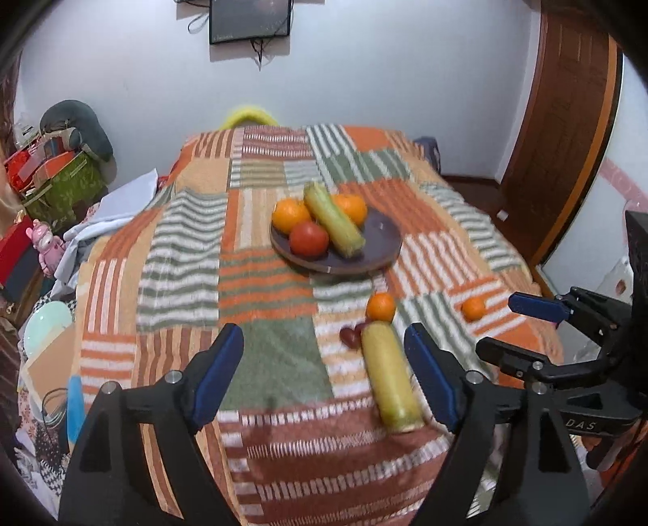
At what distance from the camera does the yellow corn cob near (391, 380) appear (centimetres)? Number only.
19.4

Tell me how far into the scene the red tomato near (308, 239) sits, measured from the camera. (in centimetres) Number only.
30.3

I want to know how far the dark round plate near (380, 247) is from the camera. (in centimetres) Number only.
35.0

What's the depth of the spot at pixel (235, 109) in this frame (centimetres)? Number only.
109.9

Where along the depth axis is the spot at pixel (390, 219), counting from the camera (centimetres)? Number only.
39.8

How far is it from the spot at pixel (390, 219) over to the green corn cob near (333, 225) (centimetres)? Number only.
12.9

